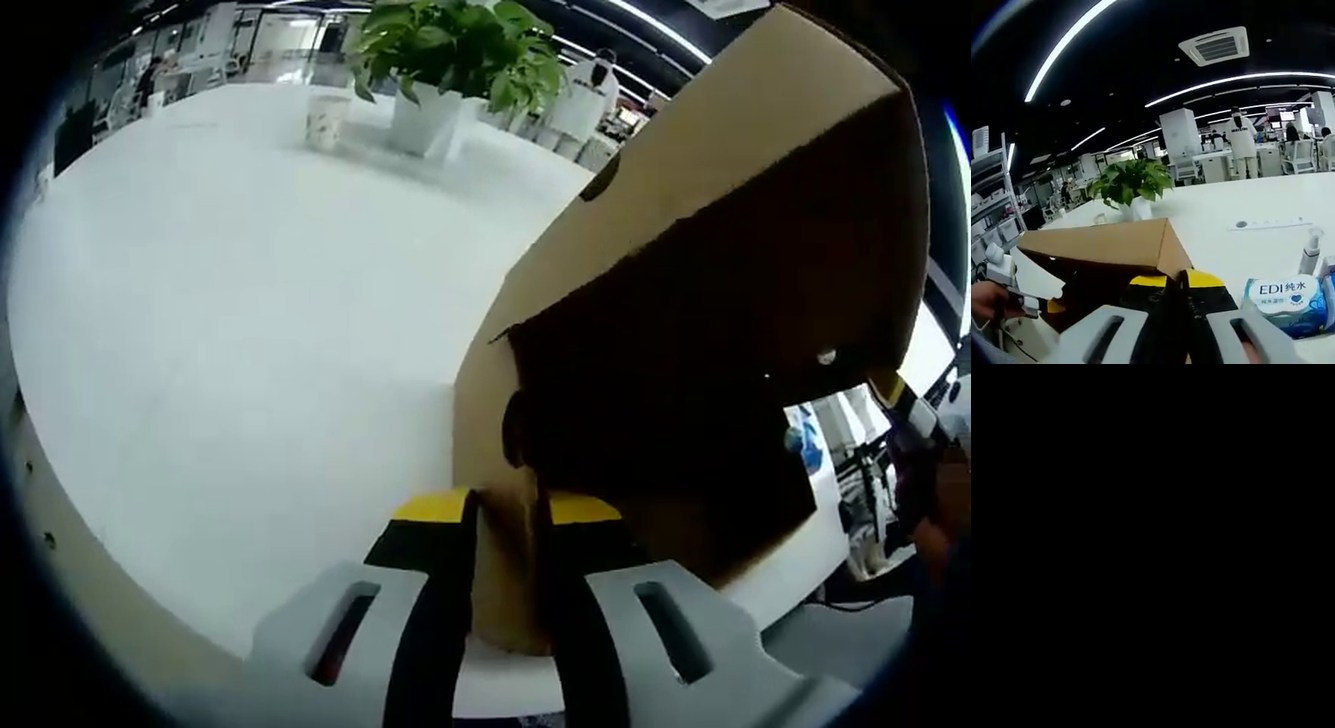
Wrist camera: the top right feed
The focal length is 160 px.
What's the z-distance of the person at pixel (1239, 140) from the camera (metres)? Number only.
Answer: 2.344
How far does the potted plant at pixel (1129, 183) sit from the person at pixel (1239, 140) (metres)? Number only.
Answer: 2.372
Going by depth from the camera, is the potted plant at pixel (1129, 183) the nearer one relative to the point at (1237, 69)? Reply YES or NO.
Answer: YES
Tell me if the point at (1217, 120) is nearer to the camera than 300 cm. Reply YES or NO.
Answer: NO
